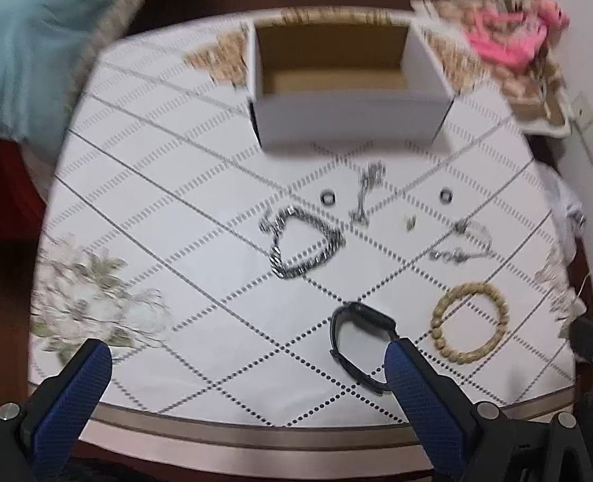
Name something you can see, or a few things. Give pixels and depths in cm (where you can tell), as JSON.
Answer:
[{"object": "table", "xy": [191, 180], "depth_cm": 30.0}, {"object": "black band", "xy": [357, 335]}, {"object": "wooden bead bracelet", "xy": [469, 321]}, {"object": "open white cardboard box", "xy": [347, 117], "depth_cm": 27.7}, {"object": "heavy silver chain bracelet", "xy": [304, 242]}, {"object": "finer silver bracelet", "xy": [462, 242]}]

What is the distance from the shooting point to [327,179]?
299 mm

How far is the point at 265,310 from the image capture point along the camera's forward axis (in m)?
0.260

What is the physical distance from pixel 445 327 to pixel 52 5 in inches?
24.68

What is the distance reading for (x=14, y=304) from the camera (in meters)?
0.682

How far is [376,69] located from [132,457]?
47.5 centimetres

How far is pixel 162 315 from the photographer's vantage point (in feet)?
0.845

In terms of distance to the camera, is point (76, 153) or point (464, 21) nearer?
point (76, 153)

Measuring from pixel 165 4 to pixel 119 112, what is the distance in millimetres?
1266

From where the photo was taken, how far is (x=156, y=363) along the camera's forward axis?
0.244 m

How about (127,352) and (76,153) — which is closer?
(127,352)

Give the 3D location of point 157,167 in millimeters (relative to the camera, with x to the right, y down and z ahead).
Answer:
(-139, -76, 307)

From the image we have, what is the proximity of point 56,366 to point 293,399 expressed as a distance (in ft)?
0.740

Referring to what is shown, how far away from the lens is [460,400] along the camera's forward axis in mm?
76

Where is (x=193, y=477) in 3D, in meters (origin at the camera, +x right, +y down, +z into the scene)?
(-0.077, 0.196, 0.211)

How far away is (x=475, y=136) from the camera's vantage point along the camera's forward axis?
0.318 metres

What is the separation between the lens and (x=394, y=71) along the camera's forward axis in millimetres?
346

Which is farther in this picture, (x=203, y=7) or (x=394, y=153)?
(x=203, y=7)
